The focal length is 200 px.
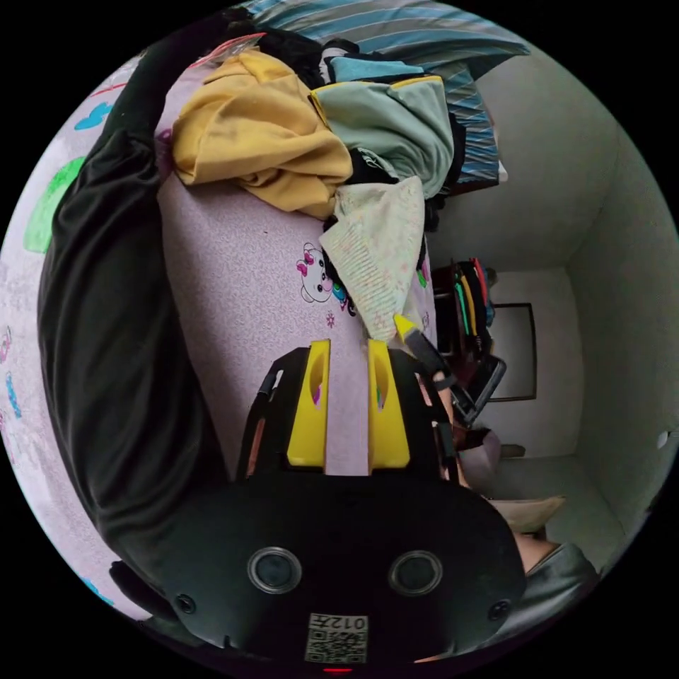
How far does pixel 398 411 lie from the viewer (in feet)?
0.257

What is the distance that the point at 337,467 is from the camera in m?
0.327

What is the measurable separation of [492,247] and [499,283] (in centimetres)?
104.3

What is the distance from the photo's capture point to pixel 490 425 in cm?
279.0

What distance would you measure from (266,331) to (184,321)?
0.101 m

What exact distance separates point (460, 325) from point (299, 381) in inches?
75.38

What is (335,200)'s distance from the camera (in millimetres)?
284

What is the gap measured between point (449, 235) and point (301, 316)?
244.7 cm

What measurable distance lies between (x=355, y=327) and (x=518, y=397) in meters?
3.786

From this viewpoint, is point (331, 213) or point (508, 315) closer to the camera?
point (331, 213)

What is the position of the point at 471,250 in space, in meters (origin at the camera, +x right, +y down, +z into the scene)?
(1.722, -1.272, 2.193)

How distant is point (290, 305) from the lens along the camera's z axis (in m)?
0.274

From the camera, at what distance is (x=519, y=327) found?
2.594 metres

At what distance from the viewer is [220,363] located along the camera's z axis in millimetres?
187

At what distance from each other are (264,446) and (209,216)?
250 mm

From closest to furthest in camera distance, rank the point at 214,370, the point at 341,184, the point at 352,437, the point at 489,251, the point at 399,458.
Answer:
1. the point at 399,458
2. the point at 214,370
3. the point at 341,184
4. the point at 352,437
5. the point at 489,251

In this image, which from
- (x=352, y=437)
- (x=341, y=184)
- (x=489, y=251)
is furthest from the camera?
(x=489, y=251)

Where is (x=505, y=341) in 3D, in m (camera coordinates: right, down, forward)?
(2.760, -0.037, 2.749)

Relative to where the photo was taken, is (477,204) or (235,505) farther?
(477,204)

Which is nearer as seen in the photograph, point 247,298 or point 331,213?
point 247,298

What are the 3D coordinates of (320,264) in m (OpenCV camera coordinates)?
(-0.041, -0.138, 0.330)

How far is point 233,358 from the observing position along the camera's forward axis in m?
0.200

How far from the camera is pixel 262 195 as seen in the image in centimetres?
21.2
